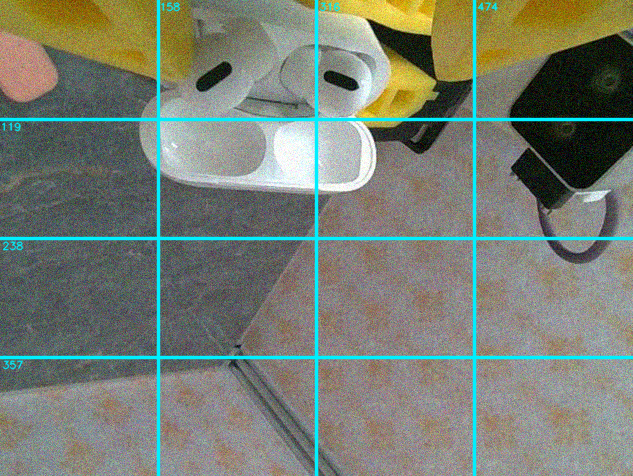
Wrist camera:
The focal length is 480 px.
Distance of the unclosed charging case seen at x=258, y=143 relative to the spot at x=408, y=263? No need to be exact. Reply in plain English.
The estimated distance from the unclosed charging case seen at x=258, y=143 to the spot at x=408, y=263 is 0.69 metres.
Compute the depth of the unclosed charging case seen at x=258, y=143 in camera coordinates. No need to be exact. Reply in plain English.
In this image, the depth of the unclosed charging case seen at x=258, y=143 is roughly 0.12 metres.
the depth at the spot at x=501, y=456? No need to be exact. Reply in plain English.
In this image, the depth of the spot at x=501, y=456 is roughly 0.67 metres.
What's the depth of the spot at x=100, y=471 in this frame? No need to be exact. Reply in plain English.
The spot at x=100, y=471 lies at roughly 0.59 metres from the camera.
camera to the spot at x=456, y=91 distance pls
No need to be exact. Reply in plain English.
From the viewpoint of this photo, the spot at x=456, y=91 is 0.17 metres away.
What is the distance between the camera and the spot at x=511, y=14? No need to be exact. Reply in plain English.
The spot at x=511, y=14 lies at roughly 0.07 metres from the camera.
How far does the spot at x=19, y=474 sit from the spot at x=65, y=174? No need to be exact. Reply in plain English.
The distance from the spot at x=65, y=174 to the spot at x=19, y=474 is 0.34 metres.
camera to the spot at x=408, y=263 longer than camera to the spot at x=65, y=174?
yes
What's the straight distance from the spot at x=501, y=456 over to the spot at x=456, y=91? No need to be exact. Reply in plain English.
The real-world distance between the spot at x=501, y=456 and the spot at x=456, y=91 is approximately 0.65 metres.
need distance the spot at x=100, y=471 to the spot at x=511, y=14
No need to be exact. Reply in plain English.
From the spot at x=100, y=471 to the spot at x=511, y=14 it is 0.68 metres.
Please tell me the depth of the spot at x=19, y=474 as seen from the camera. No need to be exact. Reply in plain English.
The spot at x=19, y=474 sits 0.53 metres from the camera.
